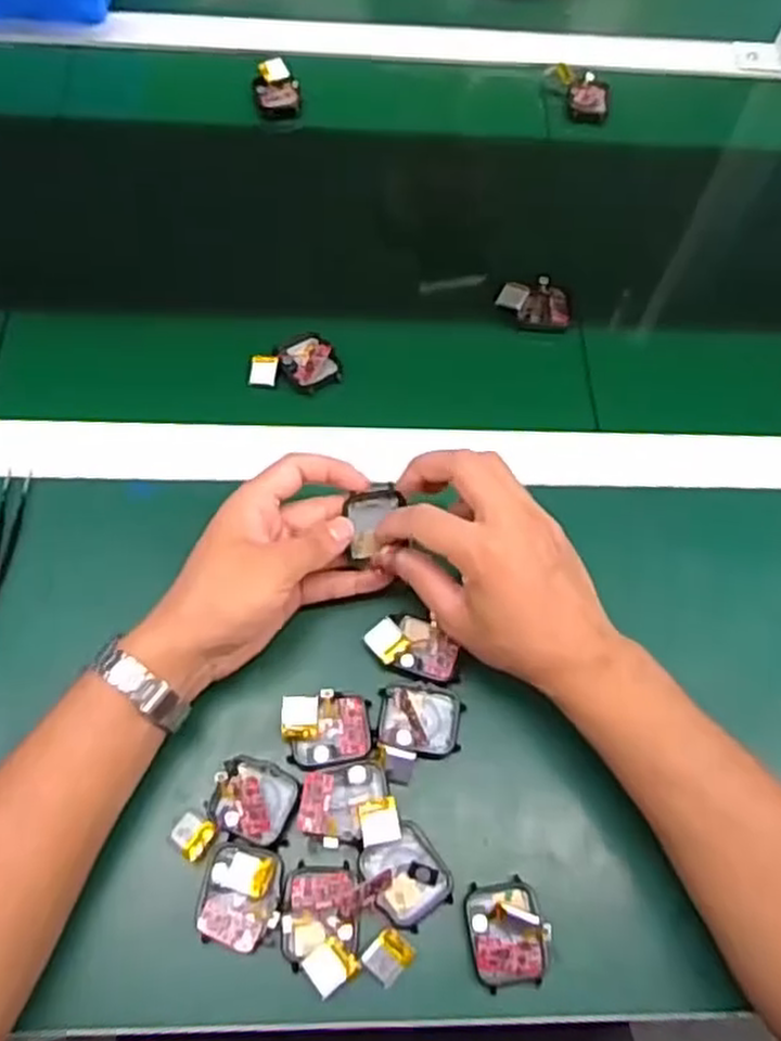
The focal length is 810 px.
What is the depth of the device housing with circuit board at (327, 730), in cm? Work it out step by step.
Edge pixels: (280, 730), (371, 730)
True span: about 5.0 cm
Span in pixels = 371 - 280 = 91 px
Depth = focal length * true span / span in pixels = 810 * 5.0 / 91 = 44.5 cm
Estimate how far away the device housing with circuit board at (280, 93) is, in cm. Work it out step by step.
Edge pixels: (276, 57), (276, 121)
True span: about 5.4 cm
Span in pixels = 121 - 57 = 64 px
Depth = focal length * true span / span in pixels = 810 * 5.4 / 64 = 68.3 cm
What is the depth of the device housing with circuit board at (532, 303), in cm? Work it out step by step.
Edge pixels: (494, 303), (569, 303)
True span: about 5.6 cm
Span in pixels = 569 - 494 = 75 px
Depth = focal length * true span / span in pixels = 810 * 5.6 / 75 = 60.5 cm
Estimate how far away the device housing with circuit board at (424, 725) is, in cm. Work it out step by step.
Edge pixels: (377, 721), (459, 721)
True span: about 4.6 cm
Span in pixels = 459 - 377 = 82 px
Depth = focal length * true span / span in pixels = 810 * 4.6 / 82 = 45.4 cm
